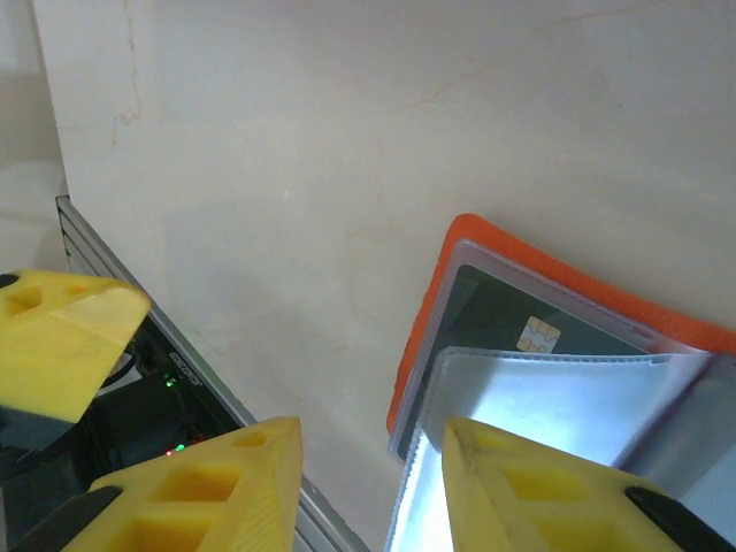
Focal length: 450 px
please estimate depth for the surface at x=451, y=211
I need it in m. Answer in JSON.
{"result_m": 0.143}
please estimate depth for the surface at x=691, y=98
I need it in m. Answer in JSON.
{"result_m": 0.093}
please estimate depth for the surface at x=733, y=432
I need it in m. Answer in JSON.
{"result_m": 0.100}
please estimate depth for the surface at x=533, y=106
I need it in m. Answer in JSON.
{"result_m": 0.116}
